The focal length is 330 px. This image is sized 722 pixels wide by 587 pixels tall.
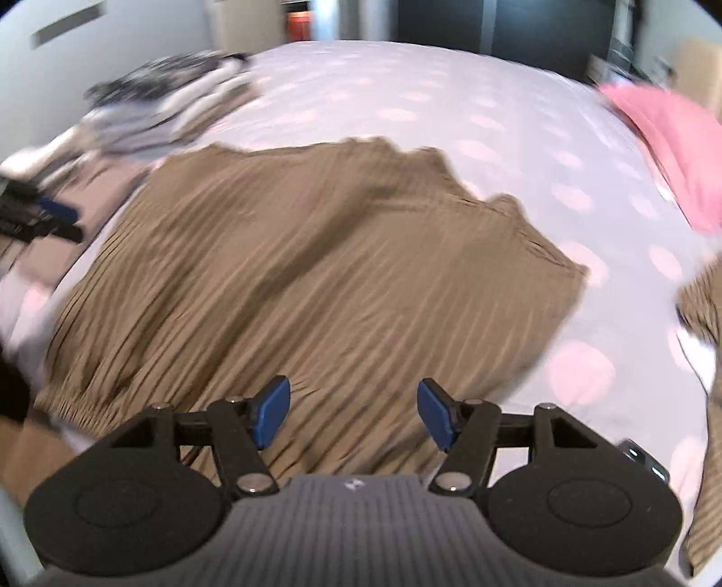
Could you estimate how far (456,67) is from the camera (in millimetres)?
939

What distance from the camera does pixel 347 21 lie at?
2743mm

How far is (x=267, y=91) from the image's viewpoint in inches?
29.22

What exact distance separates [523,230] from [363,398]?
0.898 feet

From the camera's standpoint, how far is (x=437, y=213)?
0.362 metres

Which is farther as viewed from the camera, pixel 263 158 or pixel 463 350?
pixel 263 158

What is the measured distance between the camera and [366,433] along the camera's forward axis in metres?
0.226

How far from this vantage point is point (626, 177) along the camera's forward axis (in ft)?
1.645

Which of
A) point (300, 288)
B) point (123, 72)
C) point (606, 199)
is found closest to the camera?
point (300, 288)

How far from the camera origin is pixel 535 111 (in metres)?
0.687

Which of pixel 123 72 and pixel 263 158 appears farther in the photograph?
pixel 123 72

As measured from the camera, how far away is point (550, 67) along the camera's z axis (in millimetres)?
1655

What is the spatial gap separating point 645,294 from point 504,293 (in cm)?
23.1

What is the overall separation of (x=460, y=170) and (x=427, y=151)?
7.8 cm

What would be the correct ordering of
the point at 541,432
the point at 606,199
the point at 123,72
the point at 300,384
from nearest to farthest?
the point at 541,432, the point at 300,384, the point at 606,199, the point at 123,72

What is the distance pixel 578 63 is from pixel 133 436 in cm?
275.1

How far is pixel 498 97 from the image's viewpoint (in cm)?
72.8

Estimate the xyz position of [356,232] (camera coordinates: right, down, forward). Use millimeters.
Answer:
(-1, -71, 340)

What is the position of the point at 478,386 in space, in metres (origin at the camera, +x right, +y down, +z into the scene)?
(0.094, 0.065, 0.245)

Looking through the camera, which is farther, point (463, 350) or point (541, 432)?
point (463, 350)

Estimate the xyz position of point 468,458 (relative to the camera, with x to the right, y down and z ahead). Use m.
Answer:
(0.024, 0.034, 0.065)

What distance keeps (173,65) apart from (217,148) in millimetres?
353

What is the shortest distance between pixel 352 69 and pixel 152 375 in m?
1.000
